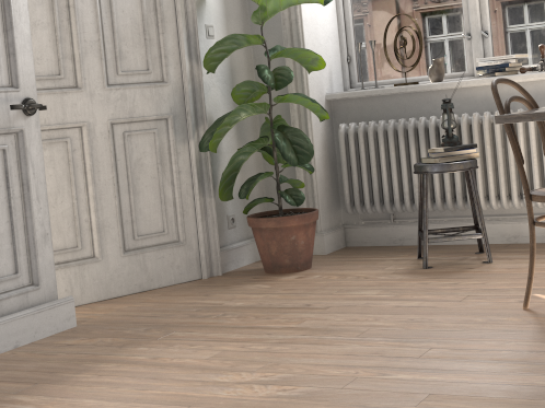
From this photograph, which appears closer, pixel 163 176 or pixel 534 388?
pixel 534 388

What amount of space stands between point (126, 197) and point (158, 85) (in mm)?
609

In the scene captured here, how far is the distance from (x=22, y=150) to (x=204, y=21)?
1558mm

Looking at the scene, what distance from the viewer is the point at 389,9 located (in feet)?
19.2

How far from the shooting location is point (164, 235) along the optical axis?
17.0 feet

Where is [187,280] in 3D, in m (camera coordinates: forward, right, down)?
(5.27, -0.45, 0.41)

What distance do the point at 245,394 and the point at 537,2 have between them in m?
3.30

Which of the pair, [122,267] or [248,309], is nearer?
[248,309]

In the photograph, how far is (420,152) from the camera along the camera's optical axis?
5444 millimetres

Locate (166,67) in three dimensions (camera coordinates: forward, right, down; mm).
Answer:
(5149, -559, -726)

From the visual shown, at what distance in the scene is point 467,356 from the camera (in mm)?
3235

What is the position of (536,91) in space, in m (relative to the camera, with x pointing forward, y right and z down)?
(5.24, 1.45, -0.62)

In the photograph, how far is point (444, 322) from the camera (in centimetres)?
374

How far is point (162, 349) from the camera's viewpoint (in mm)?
3800

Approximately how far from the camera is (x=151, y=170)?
5.14 metres

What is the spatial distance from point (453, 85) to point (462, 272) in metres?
1.23

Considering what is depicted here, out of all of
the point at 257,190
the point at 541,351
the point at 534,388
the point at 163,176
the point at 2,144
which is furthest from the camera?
the point at 257,190

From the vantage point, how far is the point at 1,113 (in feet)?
13.5

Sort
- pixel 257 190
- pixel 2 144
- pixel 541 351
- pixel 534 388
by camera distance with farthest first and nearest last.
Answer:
1. pixel 257 190
2. pixel 2 144
3. pixel 541 351
4. pixel 534 388

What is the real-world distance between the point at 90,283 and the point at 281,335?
4.80 feet

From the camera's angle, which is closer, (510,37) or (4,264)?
(4,264)

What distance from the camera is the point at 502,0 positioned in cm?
550

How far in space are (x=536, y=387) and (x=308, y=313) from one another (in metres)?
1.48
